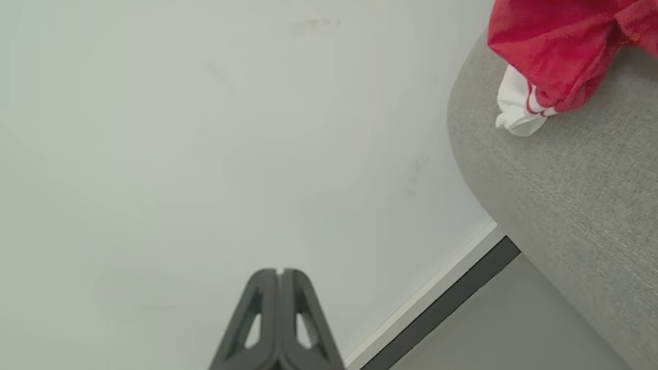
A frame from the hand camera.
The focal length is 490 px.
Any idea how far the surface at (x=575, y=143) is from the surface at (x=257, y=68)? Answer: About 0.369 m.
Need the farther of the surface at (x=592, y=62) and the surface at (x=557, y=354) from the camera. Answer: The surface at (x=557, y=354) is further.
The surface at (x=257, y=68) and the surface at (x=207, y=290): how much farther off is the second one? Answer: Looks like 0.105 m.
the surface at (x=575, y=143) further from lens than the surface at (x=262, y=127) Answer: No.
